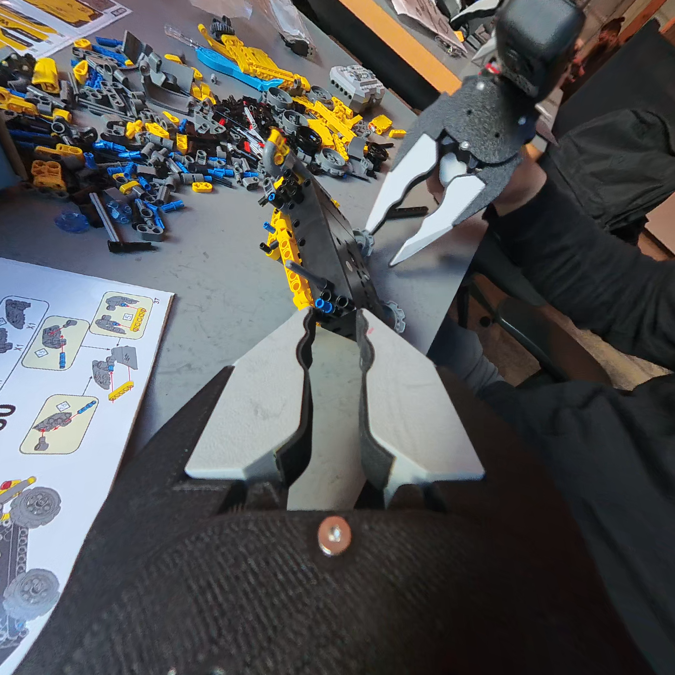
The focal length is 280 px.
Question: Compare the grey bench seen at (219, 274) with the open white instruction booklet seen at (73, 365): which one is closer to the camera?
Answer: The nearer one is the open white instruction booklet.

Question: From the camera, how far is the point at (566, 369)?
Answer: It's about 42.5cm away.

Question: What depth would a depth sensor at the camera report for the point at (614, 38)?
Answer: Looks like 281.9cm.

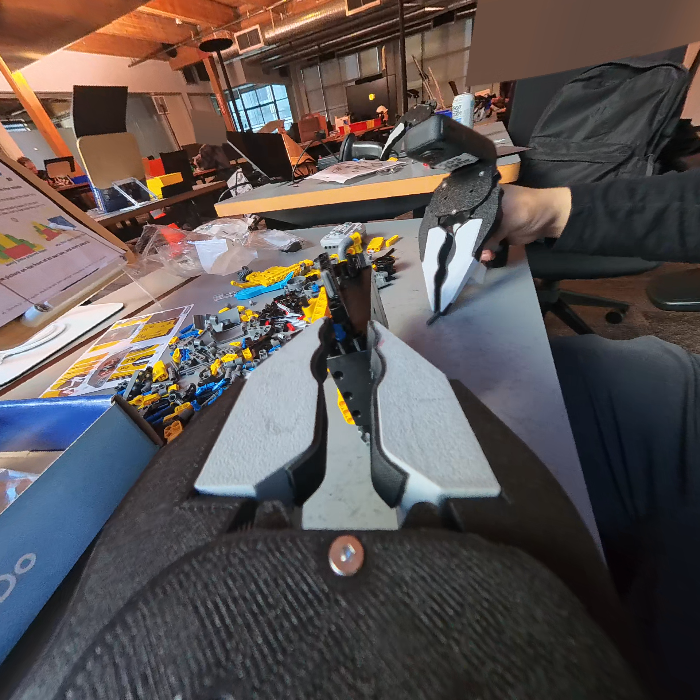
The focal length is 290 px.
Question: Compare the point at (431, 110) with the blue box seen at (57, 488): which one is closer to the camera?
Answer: The nearer one is the blue box seen at (57, 488).

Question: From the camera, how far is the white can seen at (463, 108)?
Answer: It's about 89.2cm away.

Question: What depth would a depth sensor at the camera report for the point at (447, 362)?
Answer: Looks like 26.4cm.

